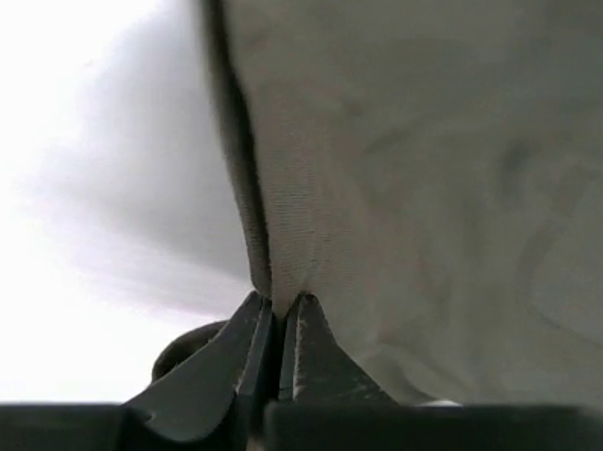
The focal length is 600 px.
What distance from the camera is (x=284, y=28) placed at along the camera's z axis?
244 millimetres

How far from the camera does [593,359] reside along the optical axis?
0.343 m

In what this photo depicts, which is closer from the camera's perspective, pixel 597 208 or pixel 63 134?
pixel 63 134

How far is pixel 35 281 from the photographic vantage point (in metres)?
0.288

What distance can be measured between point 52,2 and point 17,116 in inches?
1.97

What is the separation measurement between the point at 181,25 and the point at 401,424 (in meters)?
0.240

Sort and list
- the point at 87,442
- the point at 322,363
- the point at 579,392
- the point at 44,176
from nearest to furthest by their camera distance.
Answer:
the point at 87,442
the point at 322,363
the point at 44,176
the point at 579,392

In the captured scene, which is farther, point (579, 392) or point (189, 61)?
point (579, 392)

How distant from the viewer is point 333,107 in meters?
0.261

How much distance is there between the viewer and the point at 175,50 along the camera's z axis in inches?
9.89

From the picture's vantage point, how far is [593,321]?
1.098 feet

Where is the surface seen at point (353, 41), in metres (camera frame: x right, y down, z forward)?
(0.022, -0.078, 0.254)

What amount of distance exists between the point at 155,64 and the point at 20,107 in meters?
0.060

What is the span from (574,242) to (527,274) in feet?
0.097

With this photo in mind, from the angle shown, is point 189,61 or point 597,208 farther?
point 597,208

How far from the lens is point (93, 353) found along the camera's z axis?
1.024ft

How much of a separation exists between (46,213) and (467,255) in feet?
0.675

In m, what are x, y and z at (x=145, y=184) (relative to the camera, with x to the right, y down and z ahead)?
(-0.072, -0.019, 0.275)

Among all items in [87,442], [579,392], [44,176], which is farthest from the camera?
[579,392]

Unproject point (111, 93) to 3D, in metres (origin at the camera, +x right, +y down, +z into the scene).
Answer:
(-0.081, -0.056, 0.255)

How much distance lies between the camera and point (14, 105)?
0.822 ft

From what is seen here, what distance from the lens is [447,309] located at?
314 millimetres

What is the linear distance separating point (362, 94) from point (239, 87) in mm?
54
